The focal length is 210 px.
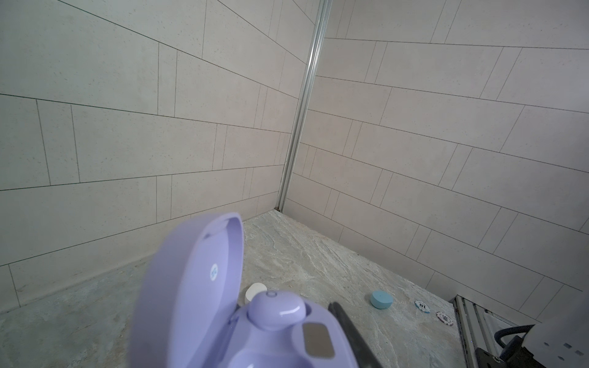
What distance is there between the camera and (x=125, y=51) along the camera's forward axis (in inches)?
14.77

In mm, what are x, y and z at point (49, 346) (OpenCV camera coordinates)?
(-369, 219, 319)

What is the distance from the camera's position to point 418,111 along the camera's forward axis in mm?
666

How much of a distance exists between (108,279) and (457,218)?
37.94 inches

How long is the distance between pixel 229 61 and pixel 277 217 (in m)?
0.561

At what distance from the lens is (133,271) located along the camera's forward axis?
47.9cm

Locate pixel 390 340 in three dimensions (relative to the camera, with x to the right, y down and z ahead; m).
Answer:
(0.244, 0.310, 0.471)

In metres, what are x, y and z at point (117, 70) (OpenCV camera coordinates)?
(-0.303, -0.215, 0.374)

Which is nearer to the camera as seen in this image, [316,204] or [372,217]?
[372,217]

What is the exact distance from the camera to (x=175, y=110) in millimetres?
480

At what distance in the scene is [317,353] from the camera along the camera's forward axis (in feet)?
0.209

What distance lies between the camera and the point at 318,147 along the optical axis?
34.39 inches

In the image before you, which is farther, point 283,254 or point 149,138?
point 283,254

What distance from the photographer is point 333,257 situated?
71.5 cm

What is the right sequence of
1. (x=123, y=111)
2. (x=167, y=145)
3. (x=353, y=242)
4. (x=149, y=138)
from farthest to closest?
1. (x=353, y=242)
2. (x=167, y=145)
3. (x=149, y=138)
4. (x=123, y=111)

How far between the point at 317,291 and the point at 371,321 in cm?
14.1

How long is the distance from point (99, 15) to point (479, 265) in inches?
42.38

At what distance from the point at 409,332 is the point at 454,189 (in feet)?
1.408

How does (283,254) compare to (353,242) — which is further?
(353,242)

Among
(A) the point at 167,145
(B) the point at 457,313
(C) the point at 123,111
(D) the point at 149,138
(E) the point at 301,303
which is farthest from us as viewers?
(B) the point at 457,313

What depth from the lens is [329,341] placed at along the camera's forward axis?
67mm

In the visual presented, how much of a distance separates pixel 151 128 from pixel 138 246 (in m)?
0.281

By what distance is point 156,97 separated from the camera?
43.9 centimetres
